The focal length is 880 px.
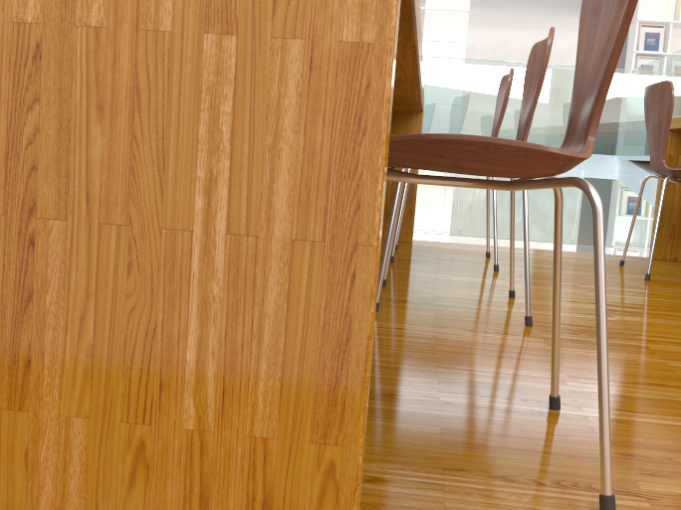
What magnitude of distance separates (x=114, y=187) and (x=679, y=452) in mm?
907

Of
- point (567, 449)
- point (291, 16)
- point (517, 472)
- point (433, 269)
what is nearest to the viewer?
point (291, 16)

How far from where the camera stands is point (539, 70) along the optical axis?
2211mm

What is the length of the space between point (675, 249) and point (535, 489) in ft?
10.0

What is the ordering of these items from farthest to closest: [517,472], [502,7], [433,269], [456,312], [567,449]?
1. [502,7]
2. [433,269]
3. [456,312]
4. [567,449]
5. [517,472]

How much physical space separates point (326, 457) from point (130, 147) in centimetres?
27

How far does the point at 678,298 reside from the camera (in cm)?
270

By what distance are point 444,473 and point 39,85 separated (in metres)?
0.67

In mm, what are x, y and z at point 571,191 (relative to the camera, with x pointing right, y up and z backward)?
(1007, 278, -3865)

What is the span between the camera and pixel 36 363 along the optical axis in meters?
0.67

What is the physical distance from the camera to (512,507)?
3.21 feet

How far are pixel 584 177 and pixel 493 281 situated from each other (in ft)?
4.29

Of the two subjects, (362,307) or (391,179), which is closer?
(362,307)

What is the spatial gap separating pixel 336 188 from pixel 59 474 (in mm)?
308

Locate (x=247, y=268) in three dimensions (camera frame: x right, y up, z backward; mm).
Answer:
(-68, -10, -644)

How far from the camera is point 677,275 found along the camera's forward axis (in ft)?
10.8

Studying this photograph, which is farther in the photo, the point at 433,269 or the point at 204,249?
the point at 433,269

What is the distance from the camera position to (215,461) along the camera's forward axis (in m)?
0.66

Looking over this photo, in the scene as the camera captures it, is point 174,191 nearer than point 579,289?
Yes

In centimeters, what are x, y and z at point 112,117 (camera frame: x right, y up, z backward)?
(-17, 10, -64)

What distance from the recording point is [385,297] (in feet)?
7.59

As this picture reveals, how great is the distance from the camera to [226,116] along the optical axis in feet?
2.08

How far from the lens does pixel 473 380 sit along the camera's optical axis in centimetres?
152
